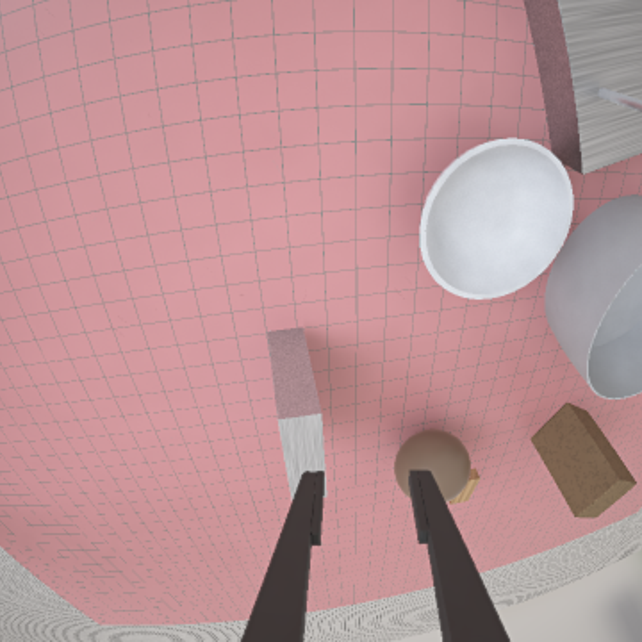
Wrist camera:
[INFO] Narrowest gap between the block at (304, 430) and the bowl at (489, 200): 7.5 centimetres
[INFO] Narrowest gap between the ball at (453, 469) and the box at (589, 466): 8.7 centimetres
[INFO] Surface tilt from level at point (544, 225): 57°
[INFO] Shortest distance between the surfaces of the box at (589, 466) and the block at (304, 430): 21.0 centimetres
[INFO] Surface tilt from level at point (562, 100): 90°
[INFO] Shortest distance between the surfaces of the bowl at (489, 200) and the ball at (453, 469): 11.7 centimetres
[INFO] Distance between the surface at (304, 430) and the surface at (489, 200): 15.0 centimetres
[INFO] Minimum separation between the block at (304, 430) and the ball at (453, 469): 6.8 centimetres
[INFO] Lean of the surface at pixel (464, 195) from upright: 90°
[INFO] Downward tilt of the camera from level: 53°
